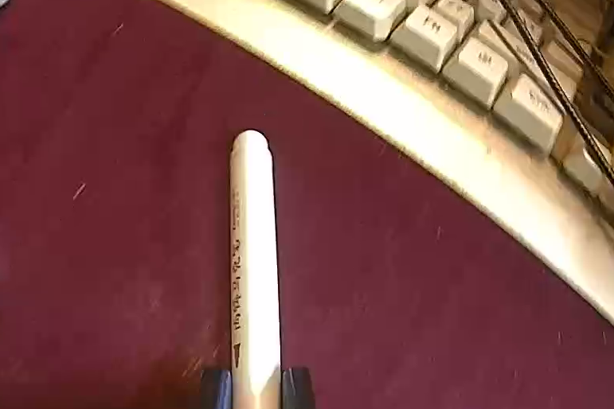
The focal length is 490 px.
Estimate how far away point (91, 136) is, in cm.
15.2
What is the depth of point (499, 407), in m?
0.13
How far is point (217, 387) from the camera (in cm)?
10.5
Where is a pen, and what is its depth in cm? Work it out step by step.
Position in the image: (253, 291)
Endpoints: (231, 354), (280, 353)
Span in the image = sqrt((280 - 231)**2 + (354 - 353)**2) = 49 px
Real span ~ 1.2 cm
Depth = focal length * real span / span in the image = 490 * 1.2 / 49 = 12.0 cm
